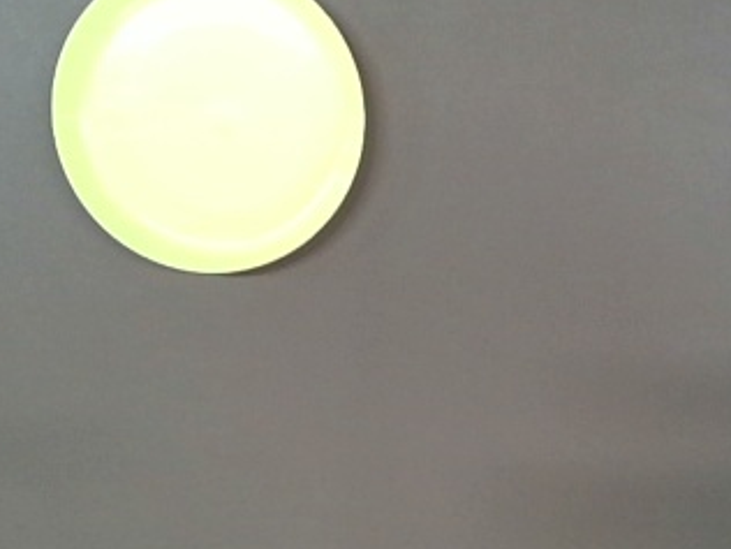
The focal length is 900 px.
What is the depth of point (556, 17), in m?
0.534
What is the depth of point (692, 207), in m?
0.552
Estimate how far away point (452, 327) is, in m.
0.563
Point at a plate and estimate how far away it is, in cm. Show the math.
Location: (209, 119)
Edges: (52, 113), (364, 113)
Span in the image = 364 − 52 = 312 px
Actual span ≈ 18.3 cm
Distance = focal length × actual span ÷ span in the image = 900 × 18.3 ÷ 312 = 52.8 cm
